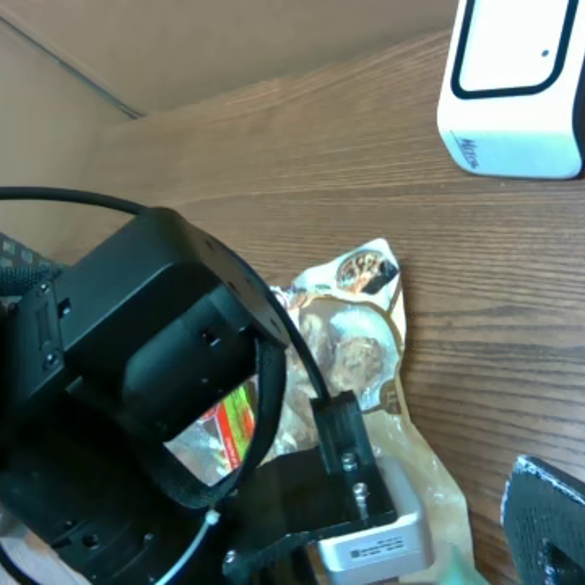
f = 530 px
sideways offset the white barcode scanner at (535,56) vs gripper
Answer in cm. No need to be exact. Leave out the unit. Positive means right.

17

What's the remaining forward stroke to the white barcode scanner at (535,56)? Answer in cm. No need to be exact. Leave out the unit.

27

To aim straight at the white barcode scanner at (535,56), how far up or down in the gripper frame should the gripper travel? Answer in cm. No need to be exact. Leave out the unit. Count up as positive.

7

